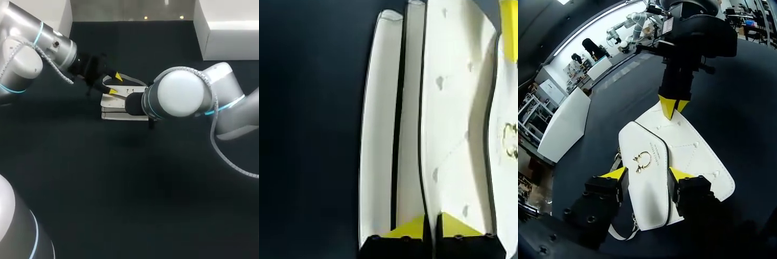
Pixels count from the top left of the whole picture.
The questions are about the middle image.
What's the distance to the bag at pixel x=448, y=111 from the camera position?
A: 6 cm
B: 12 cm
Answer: B
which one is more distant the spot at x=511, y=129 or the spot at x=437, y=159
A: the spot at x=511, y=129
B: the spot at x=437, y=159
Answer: A
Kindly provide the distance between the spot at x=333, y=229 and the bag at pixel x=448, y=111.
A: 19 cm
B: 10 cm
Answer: B
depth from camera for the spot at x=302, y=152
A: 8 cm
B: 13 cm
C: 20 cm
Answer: B
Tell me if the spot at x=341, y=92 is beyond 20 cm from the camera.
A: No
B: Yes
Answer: A
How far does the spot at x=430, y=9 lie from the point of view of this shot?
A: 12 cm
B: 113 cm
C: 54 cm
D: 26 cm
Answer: A
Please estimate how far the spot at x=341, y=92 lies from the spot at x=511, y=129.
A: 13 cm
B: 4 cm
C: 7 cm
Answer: A
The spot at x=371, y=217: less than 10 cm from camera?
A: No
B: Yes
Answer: A
